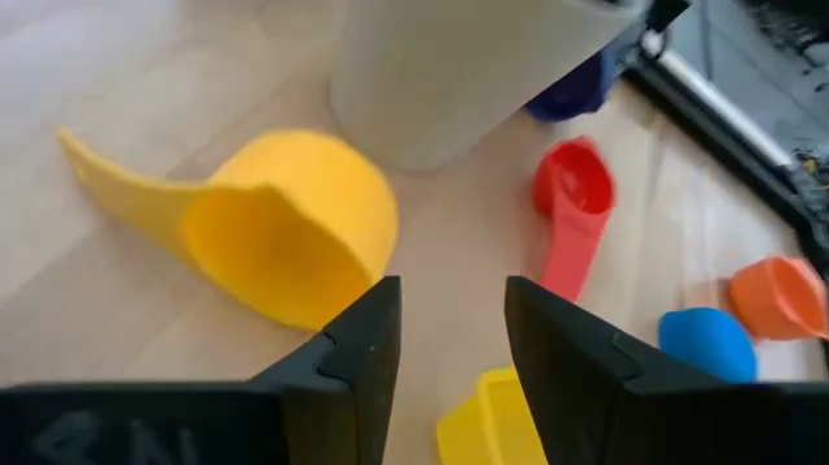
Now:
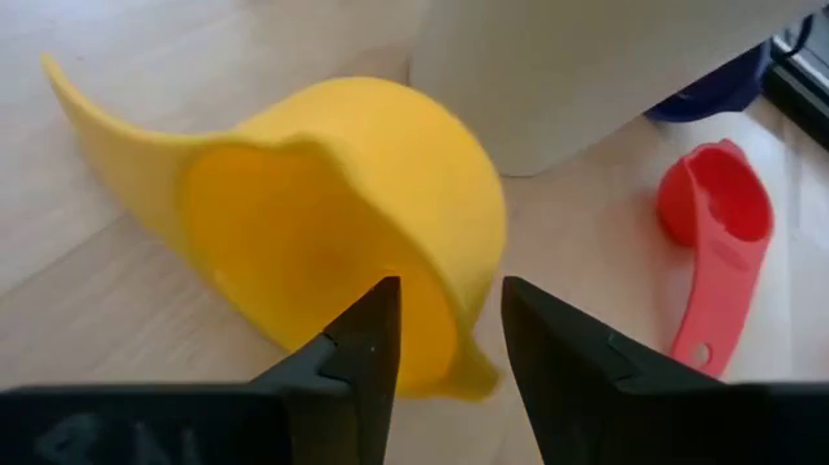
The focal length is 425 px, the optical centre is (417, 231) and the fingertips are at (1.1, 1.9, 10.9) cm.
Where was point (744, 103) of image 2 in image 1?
[596, 108]
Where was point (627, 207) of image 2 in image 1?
[509, 189]
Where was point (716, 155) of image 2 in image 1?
[571, 149]
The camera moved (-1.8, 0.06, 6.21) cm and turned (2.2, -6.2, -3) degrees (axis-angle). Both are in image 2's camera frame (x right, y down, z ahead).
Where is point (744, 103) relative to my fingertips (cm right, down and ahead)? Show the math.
Match in image 1: (596, 108)
Lens distortion: small
Without the rotation = (596, 108) rotated by (-2.2, 6.2, 3) degrees = (657, 130)
Disparity in x = 657 - 744 = -87 px
Pixels from centre = 657 - 417 = 240 px
Depth = (focal length × move right - pixels from centre × move ahead) / disparity = (425 × (-1.8) - 240 × 6.21) / (-87) = (-765 - 1490.4) / (-87) = -2255.4 / (-87) = 25.9 cm
Right of the camera ≈ 20.2 cm
Down from the camera ≈ -7.9 cm
Offset = (right, down, depth) - fingertips = (20.2, -7.9, 25.9) - (1.1, 1.9, 10.9) = (19.1, -9.8, 15.0) cm
Would the fingertips close on that exact spot? no
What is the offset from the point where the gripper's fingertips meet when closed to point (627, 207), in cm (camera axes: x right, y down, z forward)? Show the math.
Match in image 1: (509, 189)
Lens distortion: small
Without the rotation = (509, 189) rotated by (-2.2, 6.2, 3) degrees = (560, 211)
Disparity in x = 560 - 627 = -67 px
Pixels from centre = 560 - 417 = 143 px
Depth = (focal length × move right - pixels from centre × move ahead) / disparity = (425 × (-1.8) - 143 × 6.21) / (-67) = (-765 - 888.03) / (-67) = -1653.03 / (-67) = 24.7 cm
Right of the camera = (x - centre x) × depth / focal length = (627 - 417) × 24.7 / 425 = 12.2 cm
Down from the camera = (y - centre y) × depth / focal length = (207 - 231) × 24.7 / 425 = -1.4 cm
Offset = (right, down, depth) - fingertips = (12.2, -1.4, 24.7) - (1.1, 1.9, 10.9) = (11.1, -3.3, 13.8) cm
Would the fingertips close on that exact spot? no
